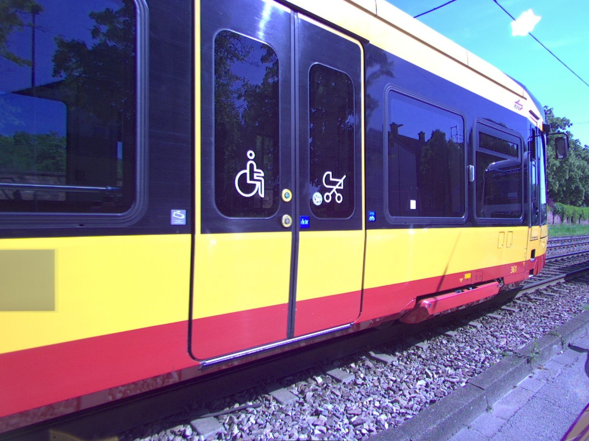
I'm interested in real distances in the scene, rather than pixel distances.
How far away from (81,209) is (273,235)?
1.16 meters

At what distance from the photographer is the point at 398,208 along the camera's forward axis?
3409 millimetres

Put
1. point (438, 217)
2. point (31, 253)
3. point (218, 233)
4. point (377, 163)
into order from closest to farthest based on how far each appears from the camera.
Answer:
1. point (31, 253)
2. point (218, 233)
3. point (438, 217)
4. point (377, 163)

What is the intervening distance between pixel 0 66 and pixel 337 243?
2.25m

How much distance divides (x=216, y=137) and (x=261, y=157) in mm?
362

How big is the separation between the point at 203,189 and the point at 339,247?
4.01ft

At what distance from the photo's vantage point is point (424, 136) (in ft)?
11.8

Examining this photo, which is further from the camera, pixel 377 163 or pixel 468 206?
pixel 377 163

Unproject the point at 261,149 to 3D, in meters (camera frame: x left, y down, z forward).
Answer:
(0.22, -0.46, 2.46)

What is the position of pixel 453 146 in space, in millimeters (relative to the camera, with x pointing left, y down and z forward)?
(-1798, -810, 4028)

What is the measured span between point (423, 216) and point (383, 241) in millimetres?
696

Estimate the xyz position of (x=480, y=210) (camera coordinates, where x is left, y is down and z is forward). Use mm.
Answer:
(-2659, -134, 5084)

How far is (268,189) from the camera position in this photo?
8.35 ft

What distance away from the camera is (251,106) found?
246 centimetres

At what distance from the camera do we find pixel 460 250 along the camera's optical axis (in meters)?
4.10

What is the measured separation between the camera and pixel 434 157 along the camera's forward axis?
378 centimetres

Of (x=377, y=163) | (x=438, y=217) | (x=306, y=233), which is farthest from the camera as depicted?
(x=377, y=163)

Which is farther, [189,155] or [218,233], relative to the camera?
[218,233]

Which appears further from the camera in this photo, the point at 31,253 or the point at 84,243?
the point at 84,243

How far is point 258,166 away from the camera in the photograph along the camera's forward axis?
2506mm

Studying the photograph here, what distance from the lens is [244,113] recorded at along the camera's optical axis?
245cm

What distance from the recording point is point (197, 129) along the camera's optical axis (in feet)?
7.33

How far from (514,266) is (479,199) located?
45.6 inches
